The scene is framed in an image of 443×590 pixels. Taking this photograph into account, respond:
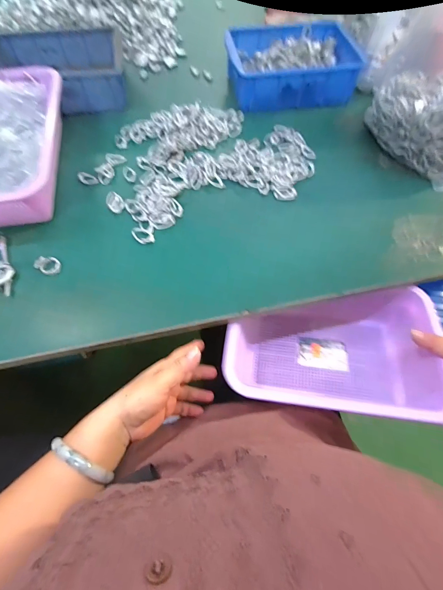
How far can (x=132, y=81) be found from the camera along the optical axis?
0.597 metres

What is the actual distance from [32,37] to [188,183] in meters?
0.466

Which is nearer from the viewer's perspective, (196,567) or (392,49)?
(196,567)

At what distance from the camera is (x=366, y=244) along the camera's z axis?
0.433m

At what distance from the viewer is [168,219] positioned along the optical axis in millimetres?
436

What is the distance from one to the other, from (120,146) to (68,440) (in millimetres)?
461

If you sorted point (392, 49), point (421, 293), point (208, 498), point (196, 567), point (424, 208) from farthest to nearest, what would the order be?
point (392, 49) → point (424, 208) → point (421, 293) → point (208, 498) → point (196, 567)

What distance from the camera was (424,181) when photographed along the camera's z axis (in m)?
0.483

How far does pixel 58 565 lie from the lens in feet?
0.498

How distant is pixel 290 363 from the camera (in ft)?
1.395

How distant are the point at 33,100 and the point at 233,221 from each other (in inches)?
14.69

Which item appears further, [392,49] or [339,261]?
[392,49]

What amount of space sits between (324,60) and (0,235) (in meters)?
0.661

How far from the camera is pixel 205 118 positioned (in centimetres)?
52.4

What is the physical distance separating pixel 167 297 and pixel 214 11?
30.80 inches

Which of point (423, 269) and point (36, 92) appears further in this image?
point (36, 92)

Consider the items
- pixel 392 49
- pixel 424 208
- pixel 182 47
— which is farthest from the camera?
pixel 182 47

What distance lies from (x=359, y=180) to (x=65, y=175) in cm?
48.1

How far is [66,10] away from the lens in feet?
2.021

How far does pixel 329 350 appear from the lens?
43.1 centimetres

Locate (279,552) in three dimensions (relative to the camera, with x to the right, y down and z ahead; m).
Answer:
(0.028, 0.124, 0.141)

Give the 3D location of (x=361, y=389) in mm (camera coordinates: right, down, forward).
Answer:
(194, 130, 404)

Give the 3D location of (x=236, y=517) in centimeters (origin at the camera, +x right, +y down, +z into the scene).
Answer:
(0.8, 12.1, 15.9)
